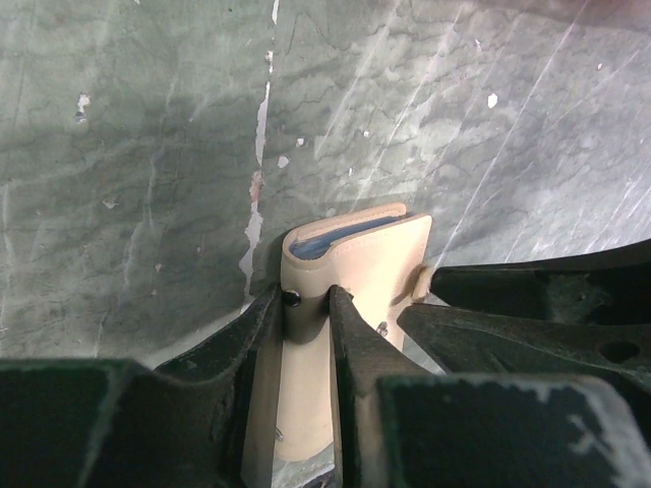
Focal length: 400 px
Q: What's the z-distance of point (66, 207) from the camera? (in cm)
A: 10.2
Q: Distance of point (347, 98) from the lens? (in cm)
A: 13.7
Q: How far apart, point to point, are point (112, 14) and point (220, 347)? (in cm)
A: 8.0
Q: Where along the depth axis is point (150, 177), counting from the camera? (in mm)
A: 111
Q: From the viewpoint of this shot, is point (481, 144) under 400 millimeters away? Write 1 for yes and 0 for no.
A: 1
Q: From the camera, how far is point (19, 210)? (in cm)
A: 9.6
